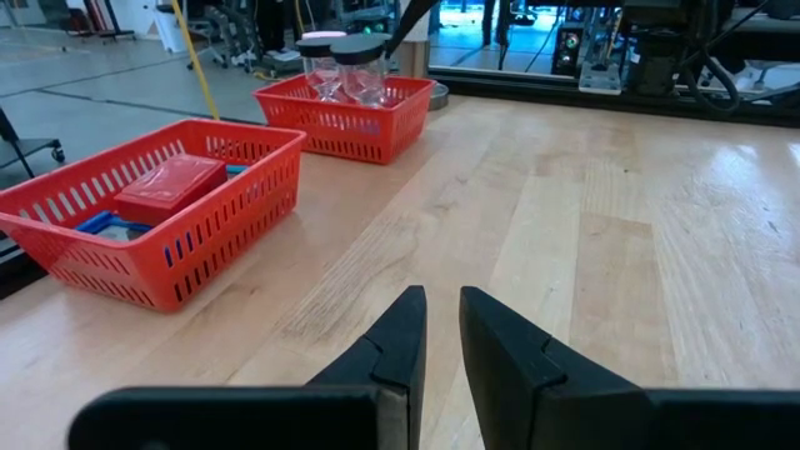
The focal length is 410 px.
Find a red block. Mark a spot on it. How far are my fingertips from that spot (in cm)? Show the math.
Where the fingertips would meet: at (440, 300), depth ≈ 11.0 cm
Red block: at (169, 180), depth ≈ 24.0 cm
Ahead = object depth − fingertip depth = 24.0 − 11.0 = 13.0 cm
Right of the fingertips ≈ -14.9 cm
Down from the fingertips ≈ -4.8 cm
Straight-line distance = √(ahead² + right² + down²) = √(13.0² + (-14.9)² + (-4.8)²) = 20.3 cm
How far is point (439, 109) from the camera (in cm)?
51.4
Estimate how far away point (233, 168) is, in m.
0.293
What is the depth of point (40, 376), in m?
0.179
